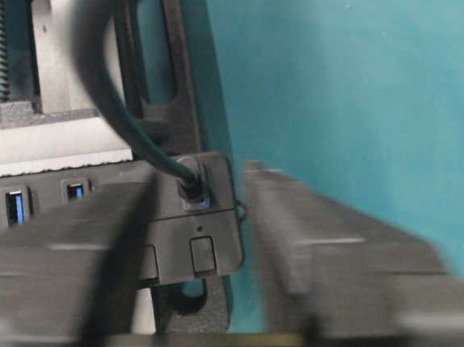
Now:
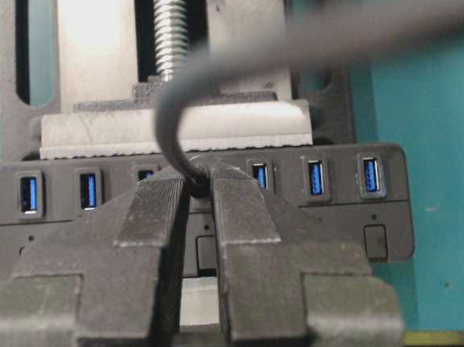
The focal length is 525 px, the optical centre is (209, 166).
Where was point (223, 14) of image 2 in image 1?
[51, 35]
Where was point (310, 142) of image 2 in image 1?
[130, 157]
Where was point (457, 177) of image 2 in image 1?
[314, 183]
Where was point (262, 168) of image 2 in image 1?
[80, 188]
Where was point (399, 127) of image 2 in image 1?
[252, 136]
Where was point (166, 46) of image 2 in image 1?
out of view
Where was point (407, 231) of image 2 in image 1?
[235, 240]
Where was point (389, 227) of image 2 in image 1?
[215, 239]
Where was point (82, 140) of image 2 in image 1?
out of view
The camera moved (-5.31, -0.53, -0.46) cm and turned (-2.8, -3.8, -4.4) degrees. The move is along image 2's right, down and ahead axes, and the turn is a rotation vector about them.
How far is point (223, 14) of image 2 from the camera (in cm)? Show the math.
In image 1: (51, 35)
Lens distortion: small
With the camera's turn undone = (51, 35) rotated by (2.8, 3.8, 4.4) degrees = (98, -1)
Parallax in x = 98 - 223 = -125 px
Pixels from centre = 98 - 209 = -111 px
Depth = (focal length * move right - pixels from centre * move ahead) / parallax = (525 * (-5.31) - (-111) * (-0.46)) / (-125) = (-2787.75 - 51.06) / (-125) = -2838.81 / (-125) = 22.7 cm
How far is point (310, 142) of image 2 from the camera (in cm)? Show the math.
In image 1: (130, 157)
Lens distortion: small
With the camera's turn undone = (130, 157) rotated by (2.8, 3.8, 4.4) degrees = (167, 127)
Parallax in x = 167 - 310 = -143 px
Pixels from centre = 167 - 209 = -42 px
Depth = (focal length * move right - pixels from centre * move ahead) / parallax = (525 * (-5.31) - (-42) * (-0.46)) / (-143) = (-2787.75 - 19.32) / (-143) = -2807.07 / (-143) = 19.6 cm
